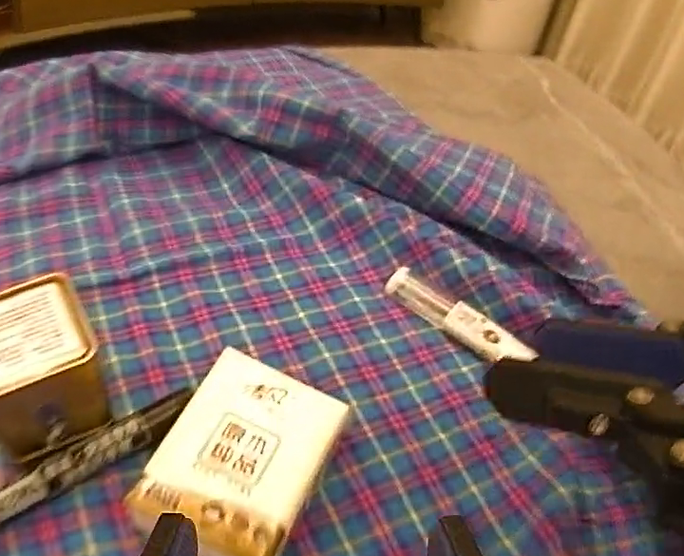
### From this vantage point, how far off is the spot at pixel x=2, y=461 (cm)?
about 19.2 cm

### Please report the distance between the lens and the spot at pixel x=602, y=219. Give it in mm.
about 399 mm

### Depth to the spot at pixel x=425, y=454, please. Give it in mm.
about 231 mm

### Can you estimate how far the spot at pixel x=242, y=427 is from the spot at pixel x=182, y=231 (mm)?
about 135 mm

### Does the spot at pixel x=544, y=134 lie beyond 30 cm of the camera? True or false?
true

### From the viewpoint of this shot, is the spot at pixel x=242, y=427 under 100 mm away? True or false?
false

